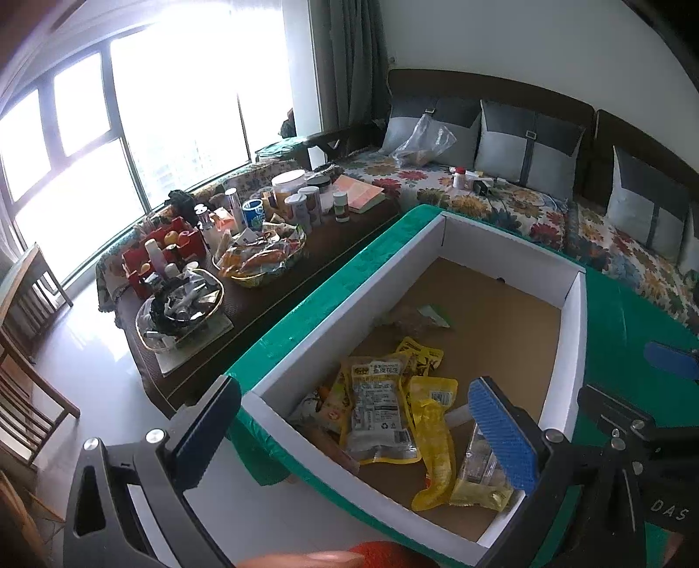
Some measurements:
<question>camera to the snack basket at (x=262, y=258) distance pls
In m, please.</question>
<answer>About 0.592m.</answer>
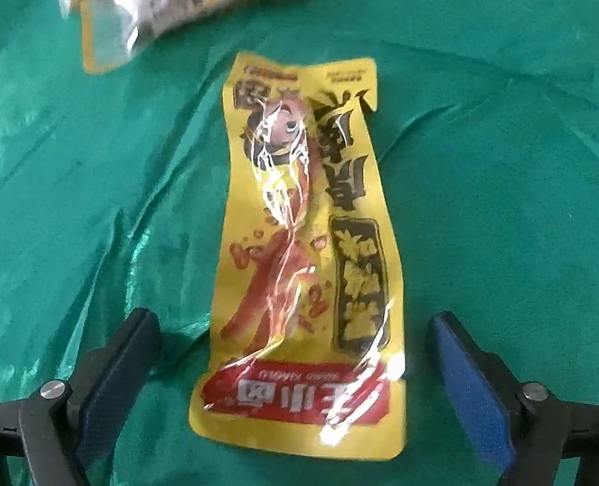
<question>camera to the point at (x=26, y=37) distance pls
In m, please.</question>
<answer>About 0.187m.</answer>
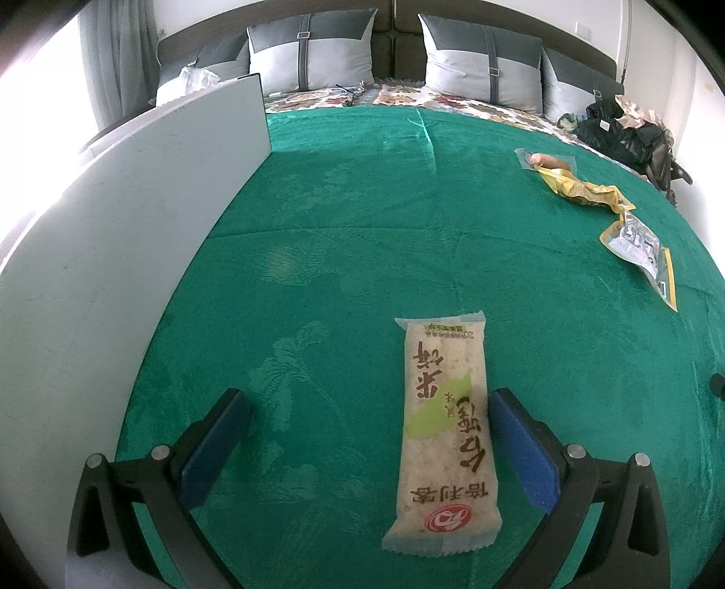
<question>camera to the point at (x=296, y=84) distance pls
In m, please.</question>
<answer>About 0.830m.</answer>
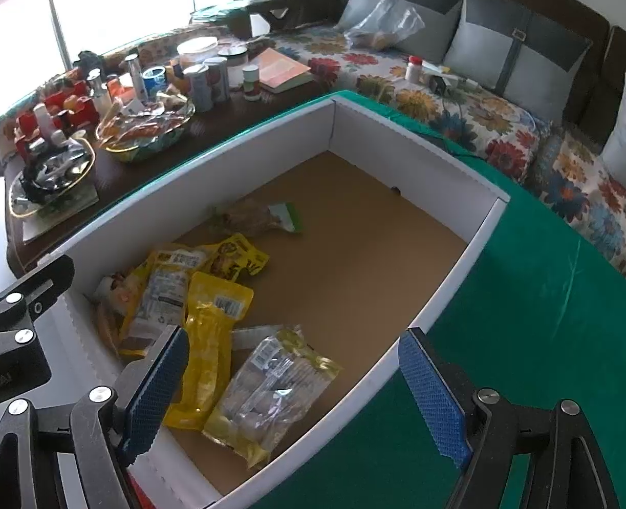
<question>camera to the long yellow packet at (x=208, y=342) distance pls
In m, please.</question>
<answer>About 0.286m.</answer>
